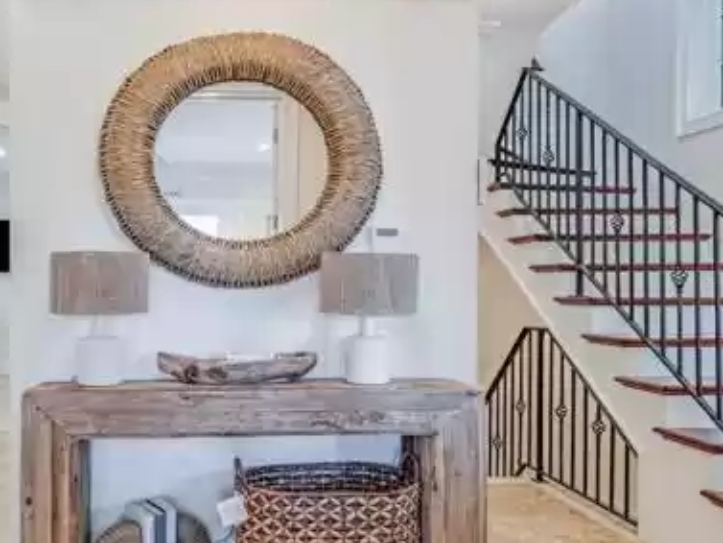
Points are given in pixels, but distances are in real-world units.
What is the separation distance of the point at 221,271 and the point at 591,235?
103 inches

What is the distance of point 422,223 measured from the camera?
2714 millimetres

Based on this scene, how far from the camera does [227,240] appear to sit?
255 centimetres

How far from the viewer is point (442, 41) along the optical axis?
9.05ft

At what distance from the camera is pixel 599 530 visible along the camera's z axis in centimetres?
371

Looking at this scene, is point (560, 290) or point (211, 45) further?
point (560, 290)

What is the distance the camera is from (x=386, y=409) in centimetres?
229

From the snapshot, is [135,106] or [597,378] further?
[597,378]

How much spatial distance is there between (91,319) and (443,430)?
1.19 meters

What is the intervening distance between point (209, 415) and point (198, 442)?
0.42m

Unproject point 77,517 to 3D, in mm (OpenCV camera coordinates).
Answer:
(-839, 728, 2116)

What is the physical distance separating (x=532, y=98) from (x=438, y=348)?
9.91 ft

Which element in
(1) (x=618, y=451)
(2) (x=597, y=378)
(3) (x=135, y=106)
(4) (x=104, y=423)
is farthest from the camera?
(1) (x=618, y=451)

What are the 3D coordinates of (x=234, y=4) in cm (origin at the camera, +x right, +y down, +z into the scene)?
(-44, -89, 260)

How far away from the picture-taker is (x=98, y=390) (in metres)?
2.12

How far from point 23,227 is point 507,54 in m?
3.87

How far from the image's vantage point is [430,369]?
271 cm

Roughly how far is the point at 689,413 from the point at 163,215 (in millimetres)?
2362

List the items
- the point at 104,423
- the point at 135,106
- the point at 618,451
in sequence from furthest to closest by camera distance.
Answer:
the point at 618,451
the point at 135,106
the point at 104,423

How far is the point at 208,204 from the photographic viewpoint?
2.59m

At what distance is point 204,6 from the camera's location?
101 inches

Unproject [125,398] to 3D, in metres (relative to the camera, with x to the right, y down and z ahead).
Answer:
(-0.68, 0.36, 2.10)

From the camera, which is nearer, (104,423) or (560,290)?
(104,423)
